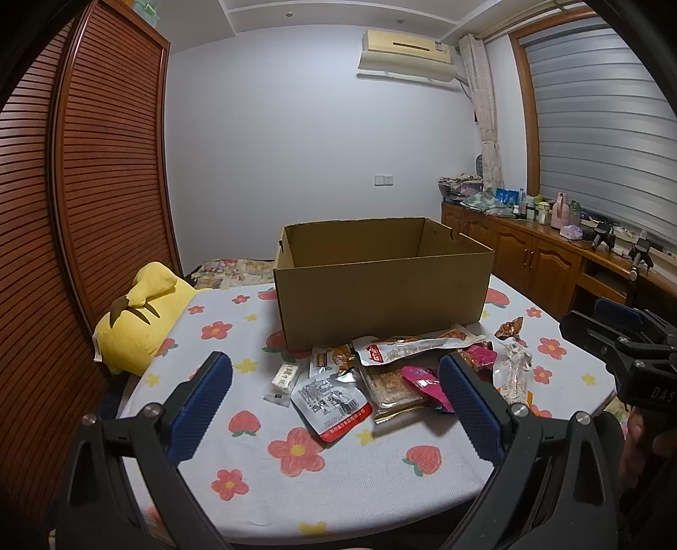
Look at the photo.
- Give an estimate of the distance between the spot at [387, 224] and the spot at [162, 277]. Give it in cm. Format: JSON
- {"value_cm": 63.2}
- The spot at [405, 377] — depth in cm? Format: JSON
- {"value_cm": 25.4}
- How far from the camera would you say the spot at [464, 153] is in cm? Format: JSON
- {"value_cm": 209.2}
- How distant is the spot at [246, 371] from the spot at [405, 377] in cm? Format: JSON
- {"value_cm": 19.6}
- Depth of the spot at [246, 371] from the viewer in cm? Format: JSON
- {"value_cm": 30.5}
